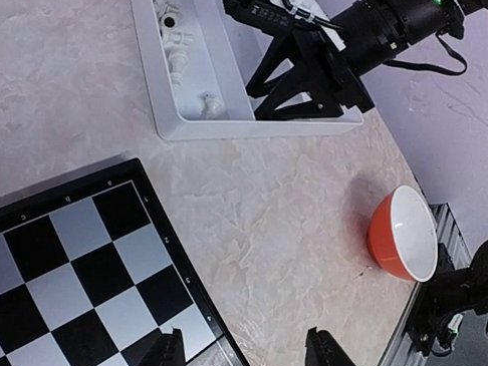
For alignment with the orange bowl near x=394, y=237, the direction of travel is right.
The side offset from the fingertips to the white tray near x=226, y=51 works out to 1.3 cm left.
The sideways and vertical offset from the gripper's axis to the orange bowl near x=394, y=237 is 16.1 cm right and 12.5 cm down.
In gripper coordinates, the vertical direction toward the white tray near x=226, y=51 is up.
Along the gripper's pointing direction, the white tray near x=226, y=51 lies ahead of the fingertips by 28.5 cm.
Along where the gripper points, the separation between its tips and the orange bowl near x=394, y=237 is 21.6 cm.
